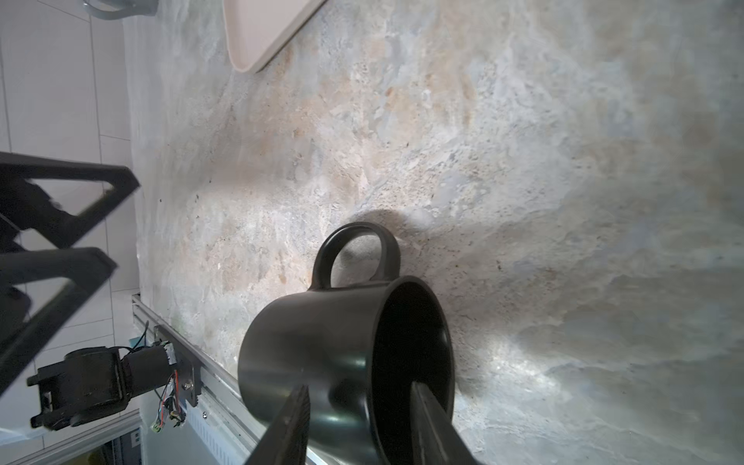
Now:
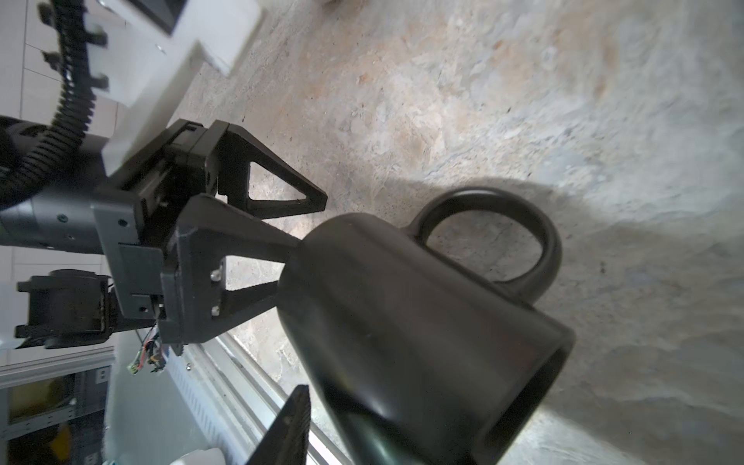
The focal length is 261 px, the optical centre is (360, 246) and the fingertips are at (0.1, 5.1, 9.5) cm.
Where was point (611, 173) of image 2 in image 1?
[488, 186]
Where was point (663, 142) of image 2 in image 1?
[517, 155]
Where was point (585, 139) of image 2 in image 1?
[465, 161]
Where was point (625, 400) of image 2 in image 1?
[537, 373]
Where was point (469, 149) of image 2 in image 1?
[386, 181]
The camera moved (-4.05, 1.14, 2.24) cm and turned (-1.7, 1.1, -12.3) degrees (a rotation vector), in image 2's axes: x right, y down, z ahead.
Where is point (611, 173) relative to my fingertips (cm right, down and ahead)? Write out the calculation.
Same point in image 1: (488, 186)
Lens distortion: small
Corrected for the turn = (488, 186) rotated by (1.7, -1.1, 12.3) degrees = (493, 207)
Shift in x = 493 - 611 = -118 px
Pixels from centre = 493 - 360 = 133 px
Depth = (focal length * move right - pixels from centre * move ahead) / shift = (261 * (-4.05) - 133 * 2.24) / (-118) = (-1057.05 - 297.92) / (-118) = -1354.97 / (-118) = 11.5 cm
Right of the camera: about 11.1 cm
Down from the camera: about -3.0 cm
From the fingertips = (right, down, depth) - fingertips = (11.1, -3.0, 11.5) - (0.1, 5.1, 9.5) = (11.0, -8.1, 2.0) cm
Between the fingers? no
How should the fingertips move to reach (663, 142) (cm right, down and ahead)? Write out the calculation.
Same point in image 1: (517, 155)
Lens distortion: small
Corrected for the turn = (517, 155) rotated by (1.7, -1.1, 12.3) degrees = (528, 183)
Shift in x = 528 - 663 = -135 px
Pixels from centre = 528 - 360 = 168 px
Depth = (focal length * move right - pixels from centre * move ahead) / shift = (261 * (-4.05) - 168 * 2.24) / (-135) = (-1057.05 - 376.32) / (-135) = -1433.37 / (-135) = 10.6 cm
Right of the camera: about 12.3 cm
Down from the camera: about -4.0 cm
From the fingertips = (right, down, depth) - fingertips = (12.3, -4.0, 10.6) - (0.1, 5.1, 9.5) = (12.2, -9.1, 1.1) cm
Between the fingers? no
